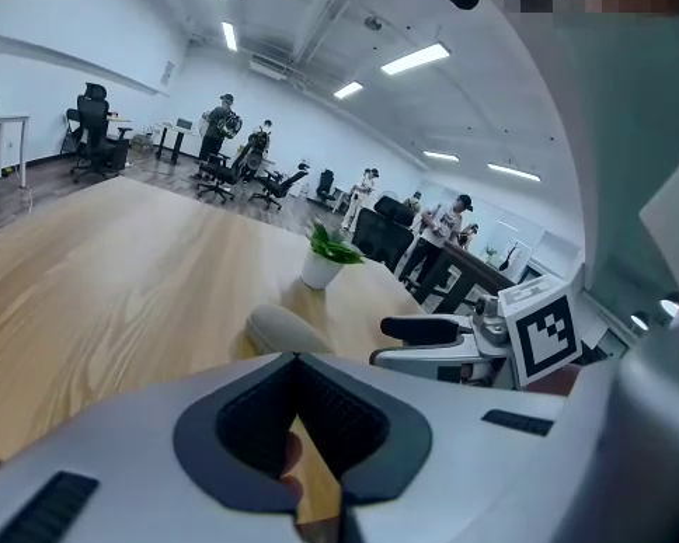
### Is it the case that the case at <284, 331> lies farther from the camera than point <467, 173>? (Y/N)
N

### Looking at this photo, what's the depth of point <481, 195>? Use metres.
4.990 metres

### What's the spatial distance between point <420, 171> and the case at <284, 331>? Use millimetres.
7450 millimetres

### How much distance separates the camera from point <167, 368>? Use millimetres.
202 millimetres

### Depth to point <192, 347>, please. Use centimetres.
24.6 centimetres

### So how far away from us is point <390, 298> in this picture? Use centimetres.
75.6 centimetres

